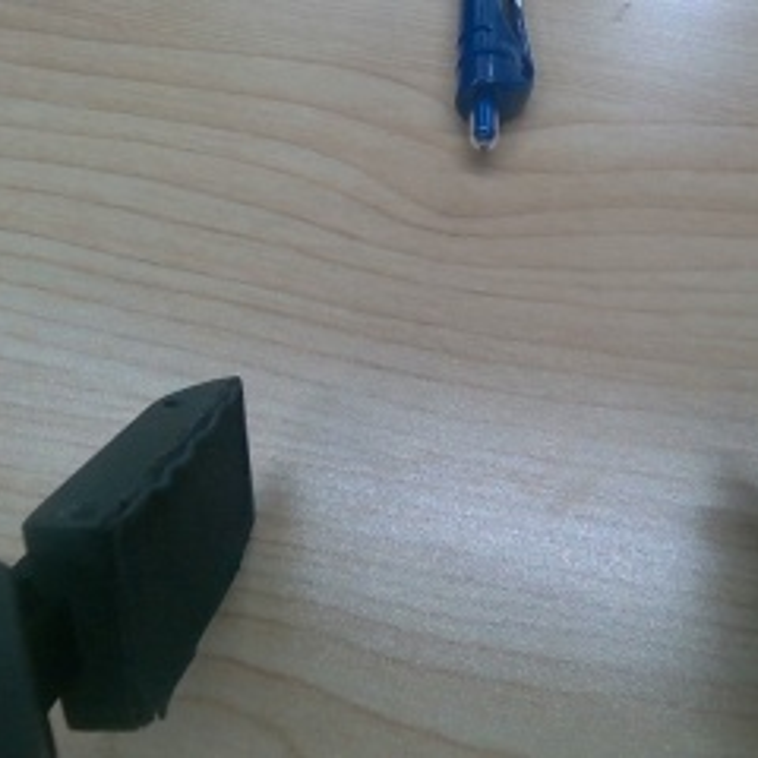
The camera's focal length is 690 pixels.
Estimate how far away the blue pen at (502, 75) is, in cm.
14.2
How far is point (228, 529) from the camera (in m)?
0.083
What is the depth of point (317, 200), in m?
0.135
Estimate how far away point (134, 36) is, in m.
0.159
